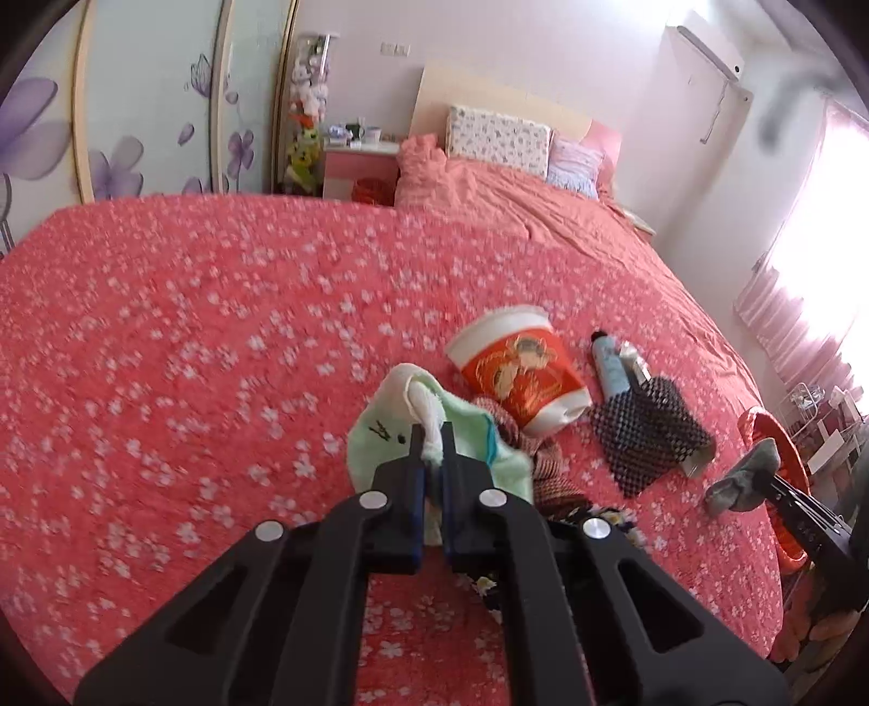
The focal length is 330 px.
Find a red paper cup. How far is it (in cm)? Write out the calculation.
Position in the image: (511, 356)
Edge pixels: (485, 315), (557, 431)
Apparent span = √((557 − 485)² + (431 − 315)²) = 137 px
True span ≈ 9.0 cm
Depth = focal length × true span ÷ apparent span = 330 × 9.0 ÷ 137 = 21.7 cm
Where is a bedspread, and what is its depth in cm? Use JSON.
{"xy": [194, 356], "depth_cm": 19.3}
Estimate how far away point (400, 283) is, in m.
0.299
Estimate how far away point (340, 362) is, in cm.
22.3
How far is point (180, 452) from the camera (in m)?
0.148
